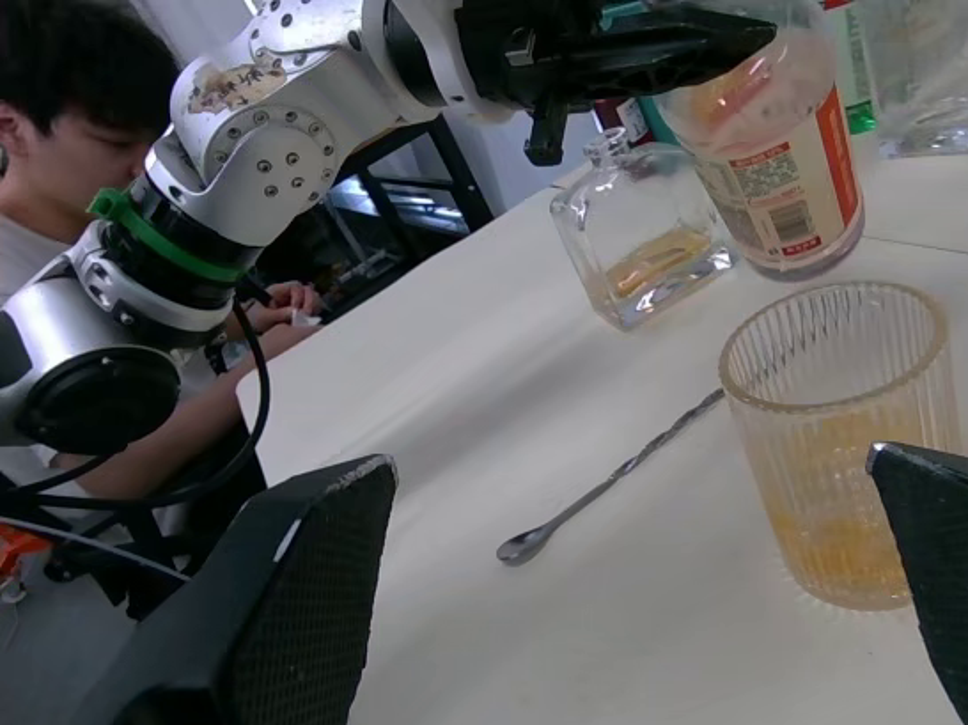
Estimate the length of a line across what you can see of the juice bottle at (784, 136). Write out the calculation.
Actual size: about 6.1 cm
Endpoints: (704, 182), (841, 105)
Size in pixels = sqrt((841 - 704)^2 + (182 - 105)^2) = 157 px
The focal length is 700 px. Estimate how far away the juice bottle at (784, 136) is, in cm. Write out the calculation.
Depth = focal length * actual size / size in pixels = 700 * 6.1 / 157 = 27.2 cm
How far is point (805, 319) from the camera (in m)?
0.240
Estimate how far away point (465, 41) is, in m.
0.259
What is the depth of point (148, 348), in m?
0.315
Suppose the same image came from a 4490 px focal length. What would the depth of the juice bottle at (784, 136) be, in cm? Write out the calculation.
Depth = focal length * actual size / size in pixels = 4490 * 6.1 / 157 = 174.5 cm
